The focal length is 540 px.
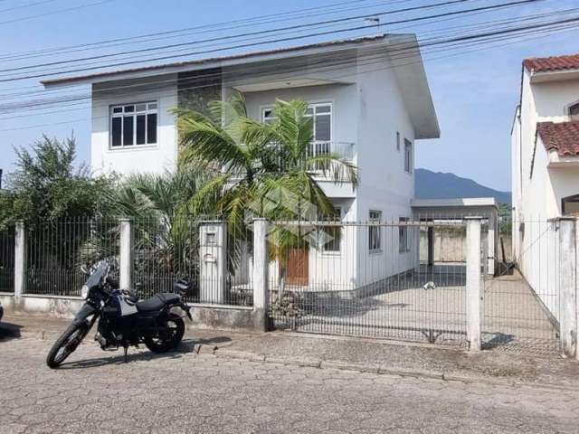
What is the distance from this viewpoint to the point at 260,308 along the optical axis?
8938mm

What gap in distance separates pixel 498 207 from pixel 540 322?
15302 millimetres

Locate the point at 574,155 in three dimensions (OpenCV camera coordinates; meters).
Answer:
(5.09, -1.10, 9.54)

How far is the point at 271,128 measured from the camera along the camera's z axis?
1011 cm

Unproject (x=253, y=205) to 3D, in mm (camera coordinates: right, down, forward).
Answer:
(-648, -205, 9711)

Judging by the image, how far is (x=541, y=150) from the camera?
37.3ft

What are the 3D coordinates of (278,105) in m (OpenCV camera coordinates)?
(-0.22, -2.16, 10.33)

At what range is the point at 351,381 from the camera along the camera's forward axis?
21.4ft

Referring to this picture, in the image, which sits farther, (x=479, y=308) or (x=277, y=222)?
(x=277, y=222)

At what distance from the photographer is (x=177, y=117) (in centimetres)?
1091

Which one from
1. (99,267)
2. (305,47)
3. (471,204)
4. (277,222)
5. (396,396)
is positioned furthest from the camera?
(471,204)

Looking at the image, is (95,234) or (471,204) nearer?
(95,234)

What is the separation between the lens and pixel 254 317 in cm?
898

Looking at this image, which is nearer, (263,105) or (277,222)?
(277,222)

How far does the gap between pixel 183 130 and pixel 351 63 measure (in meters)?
6.58

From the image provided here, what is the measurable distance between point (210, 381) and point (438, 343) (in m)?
3.62

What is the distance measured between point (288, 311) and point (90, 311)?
365 centimetres

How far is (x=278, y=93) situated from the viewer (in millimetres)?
16047

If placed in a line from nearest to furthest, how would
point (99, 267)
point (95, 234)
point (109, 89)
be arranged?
point (99, 267) → point (95, 234) → point (109, 89)

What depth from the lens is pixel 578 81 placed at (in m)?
14.6

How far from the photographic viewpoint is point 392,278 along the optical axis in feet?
51.3

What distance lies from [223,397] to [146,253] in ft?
16.9

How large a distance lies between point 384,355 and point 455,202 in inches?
607
